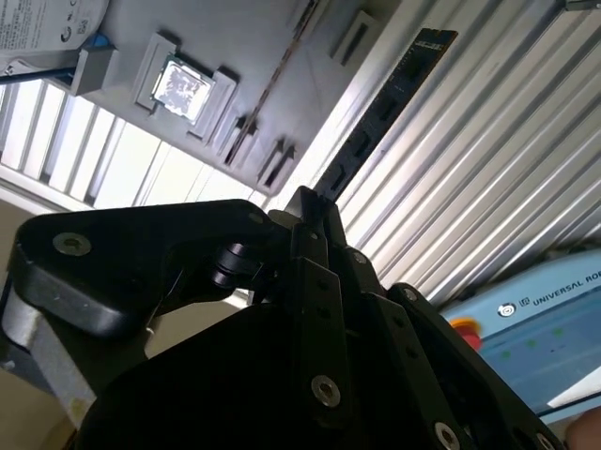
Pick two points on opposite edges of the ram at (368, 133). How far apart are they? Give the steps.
True size ≈ 7.2 cm
Edges: (325, 197), (440, 30)
Size in pixels = √((440 − 325)² + (197 − 30)²) = 203 px
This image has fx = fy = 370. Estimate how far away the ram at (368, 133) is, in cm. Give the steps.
Distance = focal length × true size ÷ size in pixels = 370 × 7.2 ÷ 203 = 13.1 cm
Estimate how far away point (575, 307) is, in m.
0.354
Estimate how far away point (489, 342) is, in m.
0.377
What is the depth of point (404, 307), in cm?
10.8
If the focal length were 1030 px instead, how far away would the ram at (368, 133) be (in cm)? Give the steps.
Distance = focal length × true size ÷ size in pixels = 1030 × 7.2 ÷ 203 = 36.5 cm
